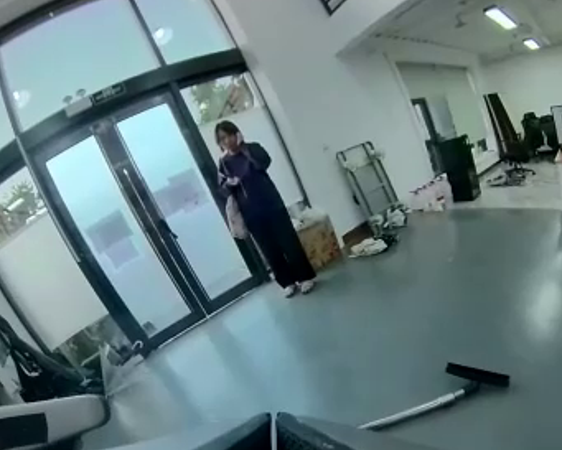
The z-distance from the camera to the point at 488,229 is 2.1 meters.
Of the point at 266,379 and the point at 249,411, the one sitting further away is the point at 266,379.
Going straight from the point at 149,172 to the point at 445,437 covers 3.1 meters.
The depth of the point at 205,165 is 2.8 meters.
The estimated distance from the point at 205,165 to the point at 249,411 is 2.4 meters.
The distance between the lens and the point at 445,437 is 0.6 meters.
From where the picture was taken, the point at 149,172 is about 2.5 meters away.
